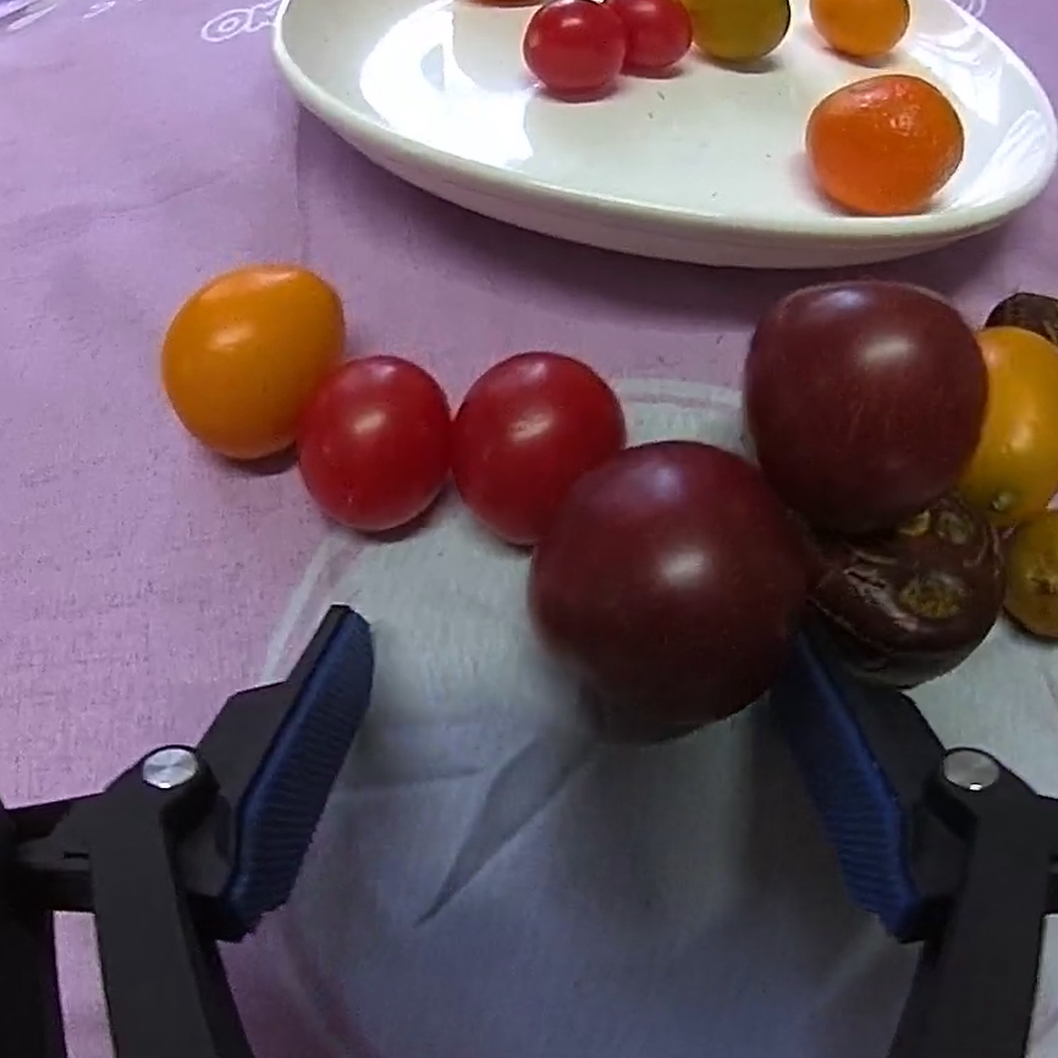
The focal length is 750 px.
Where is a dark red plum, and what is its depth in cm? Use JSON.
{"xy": [668, 589], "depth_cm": 9.2}
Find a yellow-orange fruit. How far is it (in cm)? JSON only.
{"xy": [1031, 424], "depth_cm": 11.9}
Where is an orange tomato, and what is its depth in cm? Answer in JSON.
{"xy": [251, 358], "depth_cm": 12.6}
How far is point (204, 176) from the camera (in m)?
0.20
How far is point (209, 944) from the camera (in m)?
0.05
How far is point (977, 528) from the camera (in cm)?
11.5
